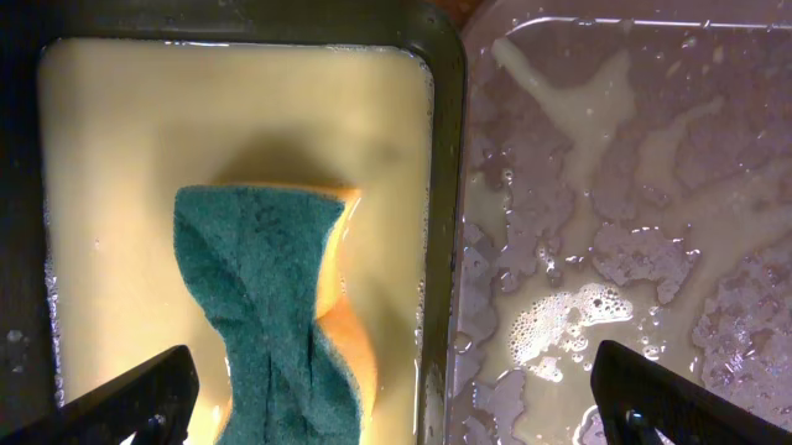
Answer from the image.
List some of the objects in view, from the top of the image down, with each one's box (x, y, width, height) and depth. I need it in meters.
1. black plastic tray: [0, 0, 465, 444]; 0.164 m
2. clear plastic tray: [448, 0, 344, 445]; 0.183 m
3. green sponge cloth: [174, 187, 186, 258]; 0.150 m

